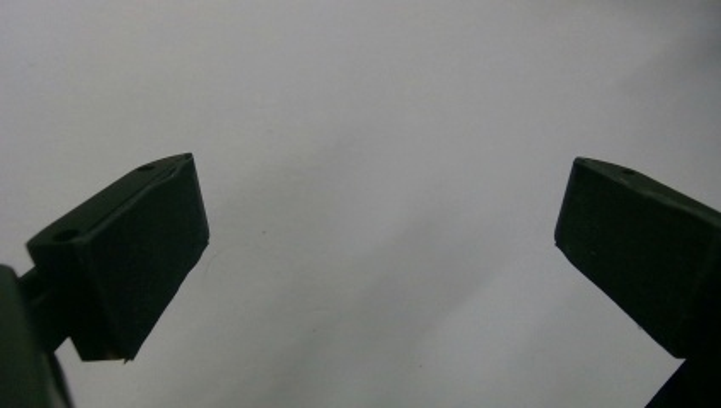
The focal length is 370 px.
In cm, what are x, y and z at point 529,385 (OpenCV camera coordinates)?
(6.8, 7.3, 14.8)

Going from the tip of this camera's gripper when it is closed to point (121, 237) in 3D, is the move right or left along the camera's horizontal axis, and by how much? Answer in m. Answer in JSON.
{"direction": "left", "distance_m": 0.046}

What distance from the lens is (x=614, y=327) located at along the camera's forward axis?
6.30 inches

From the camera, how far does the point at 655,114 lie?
22.2cm

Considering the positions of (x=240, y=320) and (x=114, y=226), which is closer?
(x=114, y=226)

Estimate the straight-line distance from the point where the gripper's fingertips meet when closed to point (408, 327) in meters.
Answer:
0.08

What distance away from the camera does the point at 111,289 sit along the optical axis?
62 millimetres

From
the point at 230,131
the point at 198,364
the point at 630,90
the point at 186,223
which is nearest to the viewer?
the point at 186,223

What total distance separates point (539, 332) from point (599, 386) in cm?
2.9

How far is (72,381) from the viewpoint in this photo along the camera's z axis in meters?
0.15

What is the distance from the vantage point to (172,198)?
7.8 cm

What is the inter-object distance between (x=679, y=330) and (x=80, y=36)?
0.34 metres

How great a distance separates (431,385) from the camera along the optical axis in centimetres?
14.7

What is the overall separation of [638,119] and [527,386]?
175mm

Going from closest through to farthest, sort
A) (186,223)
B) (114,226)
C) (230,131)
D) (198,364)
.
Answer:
(114,226) → (186,223) → (198,364) → (230,131)

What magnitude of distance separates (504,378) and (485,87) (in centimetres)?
16.8

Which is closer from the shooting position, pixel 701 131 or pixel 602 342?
pixel 602 342

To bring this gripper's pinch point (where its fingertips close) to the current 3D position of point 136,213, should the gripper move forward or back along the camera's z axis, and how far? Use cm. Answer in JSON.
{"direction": "back", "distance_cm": 4.0}

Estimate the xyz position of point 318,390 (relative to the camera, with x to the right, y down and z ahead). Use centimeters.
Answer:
(-1.7, 7.4, 14.6)

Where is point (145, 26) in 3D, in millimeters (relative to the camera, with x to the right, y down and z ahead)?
(-154, -127, 261)

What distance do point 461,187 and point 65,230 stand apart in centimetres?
17.0

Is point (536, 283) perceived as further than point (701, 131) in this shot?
No

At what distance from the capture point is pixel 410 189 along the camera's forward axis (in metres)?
0.19

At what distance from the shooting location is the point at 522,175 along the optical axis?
0.20 meters

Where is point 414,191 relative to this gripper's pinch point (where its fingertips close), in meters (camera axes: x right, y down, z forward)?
(0.023, -0.002, 0.086)

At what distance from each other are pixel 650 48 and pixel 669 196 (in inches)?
10.19

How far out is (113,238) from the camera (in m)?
0.06
